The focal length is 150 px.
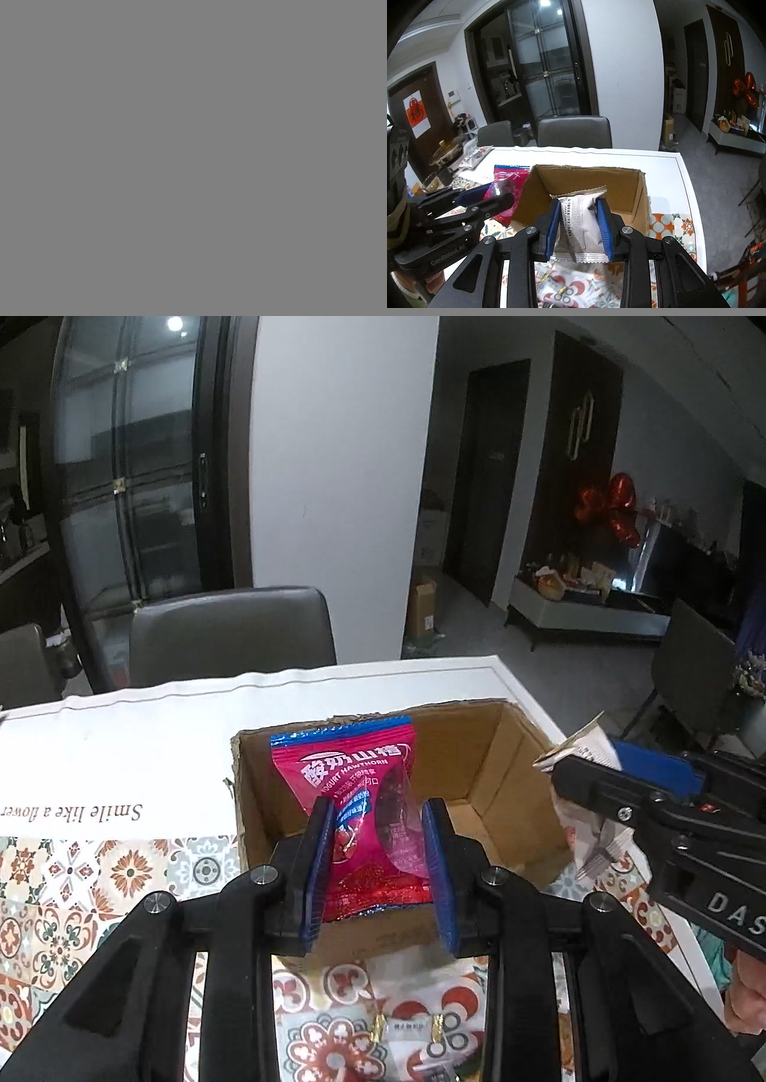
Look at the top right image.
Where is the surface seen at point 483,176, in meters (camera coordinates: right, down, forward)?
(-0.458, 0.065, 0.592)

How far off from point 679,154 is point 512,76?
343.5 cm

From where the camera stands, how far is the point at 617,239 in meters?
0.073

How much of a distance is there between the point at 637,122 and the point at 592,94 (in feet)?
1.568

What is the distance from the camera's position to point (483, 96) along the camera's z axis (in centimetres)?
153.2

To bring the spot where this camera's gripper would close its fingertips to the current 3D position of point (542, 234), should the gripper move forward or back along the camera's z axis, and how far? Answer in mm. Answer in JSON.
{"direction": "back", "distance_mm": 55}

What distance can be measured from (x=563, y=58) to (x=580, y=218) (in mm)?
1458

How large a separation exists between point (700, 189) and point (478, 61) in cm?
313.1

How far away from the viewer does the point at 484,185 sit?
14.6 centimetres

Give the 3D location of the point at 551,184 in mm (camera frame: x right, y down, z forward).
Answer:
(-64, 52, 346)

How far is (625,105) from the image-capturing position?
1.173 metres

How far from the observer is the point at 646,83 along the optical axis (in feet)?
3.244

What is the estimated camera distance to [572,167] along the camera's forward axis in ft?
0.976

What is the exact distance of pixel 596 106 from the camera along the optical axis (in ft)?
4.136

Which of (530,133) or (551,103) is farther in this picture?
(530,133)

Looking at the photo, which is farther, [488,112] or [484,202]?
[488,112]

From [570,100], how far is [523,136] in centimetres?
124.4

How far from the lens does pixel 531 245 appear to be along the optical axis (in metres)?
0.068

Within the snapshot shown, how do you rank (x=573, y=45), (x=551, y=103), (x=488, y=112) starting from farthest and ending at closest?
(x=488, y=112) → (x=551, y=103) → (x=573, y=45)

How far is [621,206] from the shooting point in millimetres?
334

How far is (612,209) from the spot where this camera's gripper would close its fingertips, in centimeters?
25.1

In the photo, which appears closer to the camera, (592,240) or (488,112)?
(592,240)

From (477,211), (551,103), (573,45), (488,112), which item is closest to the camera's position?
(477,211)

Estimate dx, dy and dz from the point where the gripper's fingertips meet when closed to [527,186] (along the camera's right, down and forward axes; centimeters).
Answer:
(-10.9, 1.3, 16.3)

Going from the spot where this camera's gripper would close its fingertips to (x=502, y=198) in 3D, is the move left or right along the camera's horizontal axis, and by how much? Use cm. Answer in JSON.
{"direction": "left", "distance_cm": 7.7}

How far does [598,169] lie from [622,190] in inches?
2.86

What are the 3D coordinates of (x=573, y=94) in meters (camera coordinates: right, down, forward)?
(-0.050, -0.688, 1.342)
